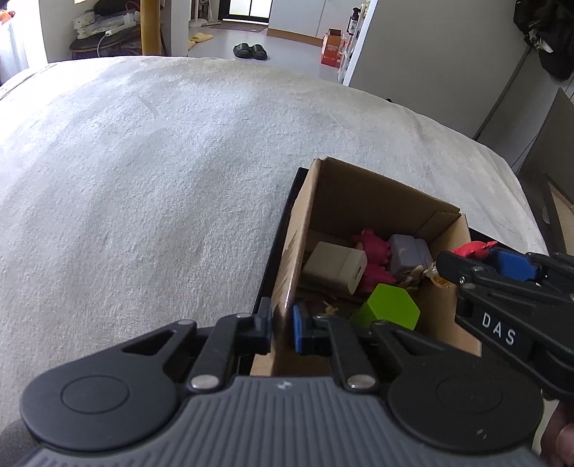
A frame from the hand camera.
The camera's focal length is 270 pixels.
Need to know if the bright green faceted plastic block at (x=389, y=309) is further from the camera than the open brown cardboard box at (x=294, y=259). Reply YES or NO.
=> YES
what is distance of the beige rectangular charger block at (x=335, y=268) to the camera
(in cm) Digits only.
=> 21.5
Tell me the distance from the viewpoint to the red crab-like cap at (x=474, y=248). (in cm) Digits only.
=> 14.2
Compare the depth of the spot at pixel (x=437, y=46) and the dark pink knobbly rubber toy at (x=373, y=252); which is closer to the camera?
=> dark pink knobbly rubber toy at (x=373, y=252)
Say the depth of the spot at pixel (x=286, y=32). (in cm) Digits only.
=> 193.5
